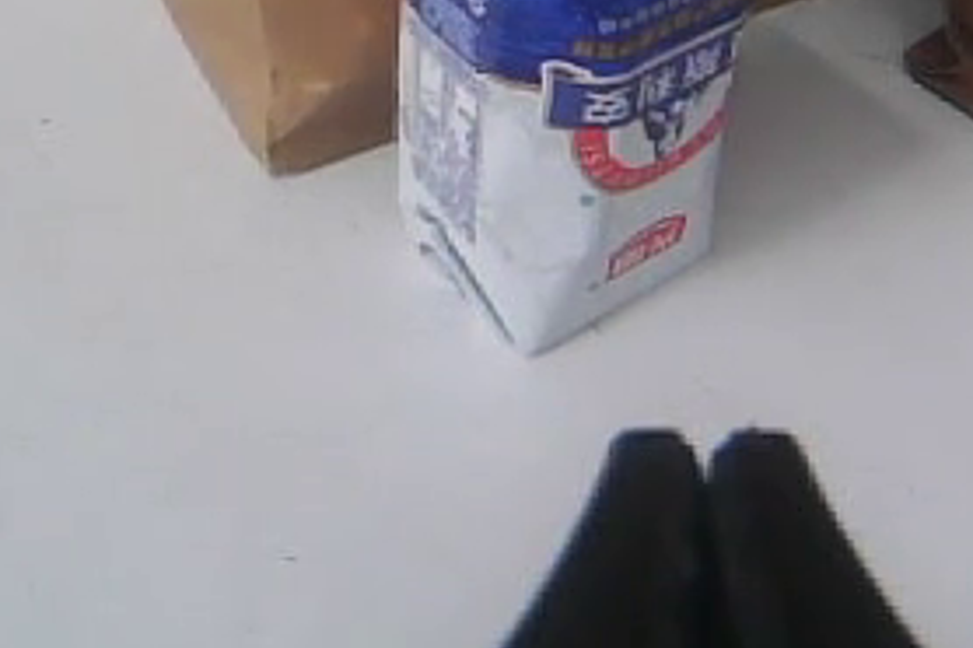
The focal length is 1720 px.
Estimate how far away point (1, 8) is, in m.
0.361
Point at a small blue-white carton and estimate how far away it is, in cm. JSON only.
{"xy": [586, 19], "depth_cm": 24.6}
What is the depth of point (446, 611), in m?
0.264
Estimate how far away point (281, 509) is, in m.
0.275
